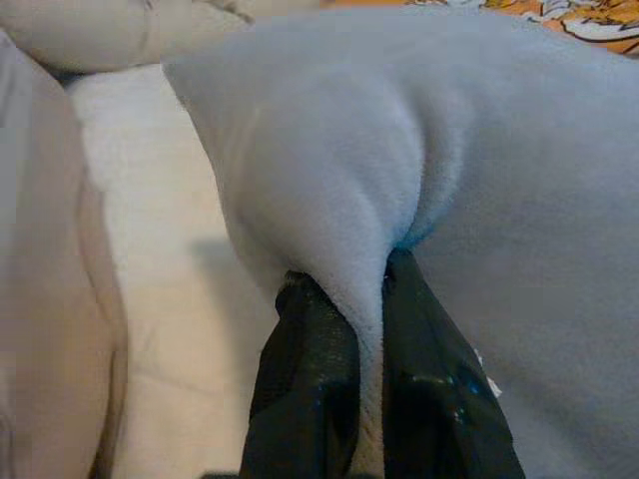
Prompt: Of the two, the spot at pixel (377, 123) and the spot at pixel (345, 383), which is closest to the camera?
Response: The spot at pixel (345, 383)

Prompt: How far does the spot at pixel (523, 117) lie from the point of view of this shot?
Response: ~4.0 in

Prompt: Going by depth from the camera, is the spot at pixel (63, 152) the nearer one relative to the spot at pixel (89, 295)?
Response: No

